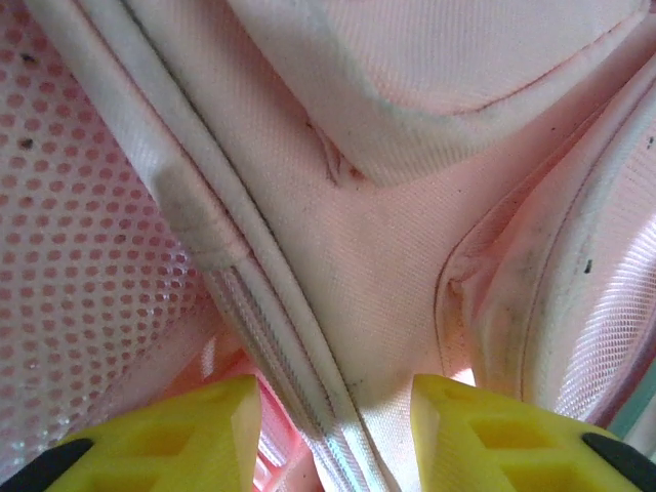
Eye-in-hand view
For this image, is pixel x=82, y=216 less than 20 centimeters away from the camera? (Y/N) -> Y
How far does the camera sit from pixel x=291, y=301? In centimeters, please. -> approximately 7 centimeters
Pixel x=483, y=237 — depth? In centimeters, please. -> approximately 11 centimeters
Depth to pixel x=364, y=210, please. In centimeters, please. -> approximately 9 centimeters
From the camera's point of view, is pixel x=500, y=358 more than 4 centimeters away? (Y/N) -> Y
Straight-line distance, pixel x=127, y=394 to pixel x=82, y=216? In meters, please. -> approximately 0.03 meters
